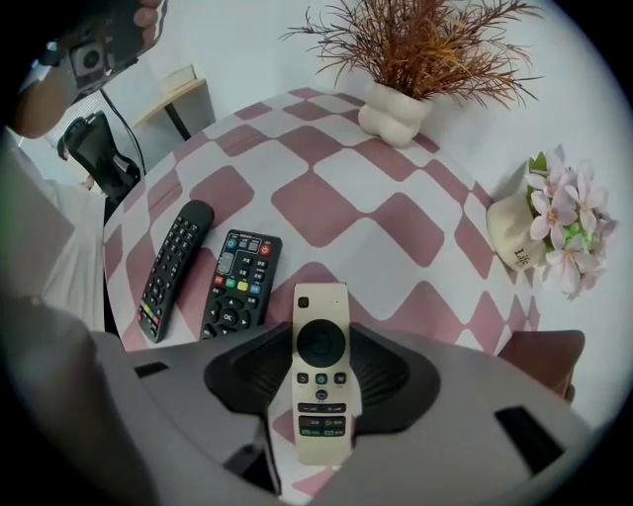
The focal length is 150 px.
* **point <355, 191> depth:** 16.4 cm
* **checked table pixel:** <326, 212>
